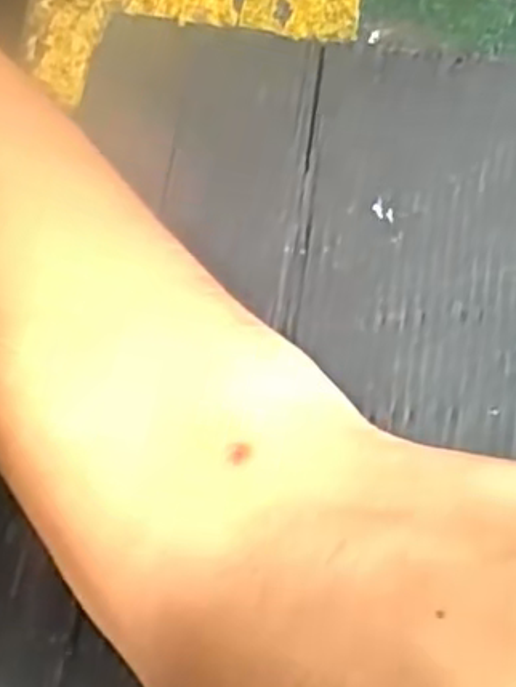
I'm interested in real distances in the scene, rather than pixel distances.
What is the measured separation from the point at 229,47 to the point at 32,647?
16.3cm

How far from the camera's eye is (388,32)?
0.823ft

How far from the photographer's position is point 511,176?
0.23m

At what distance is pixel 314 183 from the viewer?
0.777 feet

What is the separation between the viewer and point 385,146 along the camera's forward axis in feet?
0.78

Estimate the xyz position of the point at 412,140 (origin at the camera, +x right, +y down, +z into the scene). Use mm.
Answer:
(41, -54, 236)

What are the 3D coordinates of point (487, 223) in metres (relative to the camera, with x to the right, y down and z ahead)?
(0.059, -0.031, 0.229)

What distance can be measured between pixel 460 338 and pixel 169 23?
12.1 centimetres

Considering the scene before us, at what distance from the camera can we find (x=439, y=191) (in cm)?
23.0

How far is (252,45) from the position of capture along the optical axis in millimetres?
250

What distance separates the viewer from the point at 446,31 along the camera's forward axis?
251mm

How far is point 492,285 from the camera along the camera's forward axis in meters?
0.23

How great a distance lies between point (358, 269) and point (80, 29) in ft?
0.35

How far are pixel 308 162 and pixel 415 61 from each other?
43 mm

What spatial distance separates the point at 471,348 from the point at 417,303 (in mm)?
18

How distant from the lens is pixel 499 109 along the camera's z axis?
236mm

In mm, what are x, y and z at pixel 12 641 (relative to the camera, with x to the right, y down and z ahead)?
(-55, 67, 206)

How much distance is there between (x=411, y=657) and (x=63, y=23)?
209 millimetres
